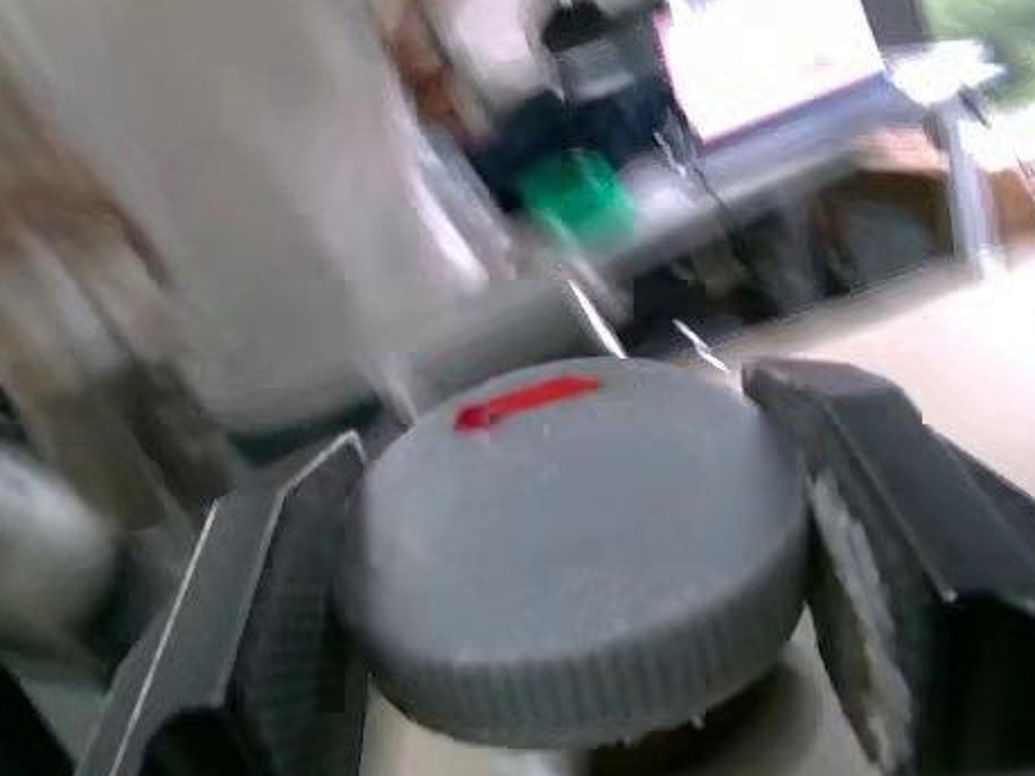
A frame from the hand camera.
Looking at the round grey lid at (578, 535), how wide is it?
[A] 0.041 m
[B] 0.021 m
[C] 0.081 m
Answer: [A] 0.041 m
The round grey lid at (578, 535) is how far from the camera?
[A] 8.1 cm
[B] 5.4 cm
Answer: [A] 8.1 cm
